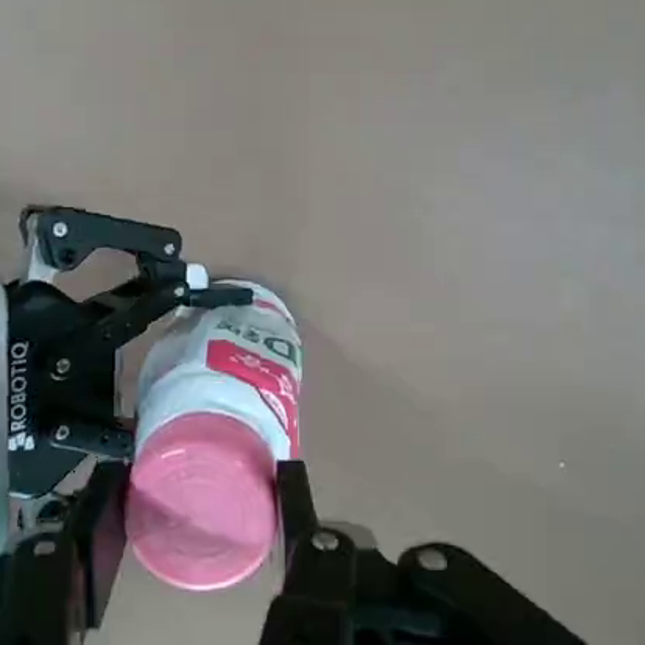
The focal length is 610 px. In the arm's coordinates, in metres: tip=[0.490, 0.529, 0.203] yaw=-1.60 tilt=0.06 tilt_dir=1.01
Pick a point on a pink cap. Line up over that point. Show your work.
Pink cap: pixel (201, 502)
Going straight down, the gripper lands at: (204, 485)
Offset right in the image ≈ 0.000 m
Offset up in the image ≈ 0.000 m
Image right, in the arm's axes = (cos(yaw), sin(yaw)) = (cos(-1.60), sin(-1.60)) = (-0.029, -1.000)
Image up, in the arm's axes = (-sin(yaw), cos(yaw)) = (1.000, -0.029)
Move = offset right * image right + offset up * image up = 0.000 * (-0.029, -1.000) + 0.000 * (1.000, -0.029) = (0.000, 0.000) m
Target = tip + move = (0.490, 0.529) + (0.000, 0.000) = (0.490, 0.529) m
Length of the move = sqrt(0.000^2 + 0.000^2) = 0.000 m
Lined up before the move (within 0.02 m)? 0.000 < 0.02, so yes
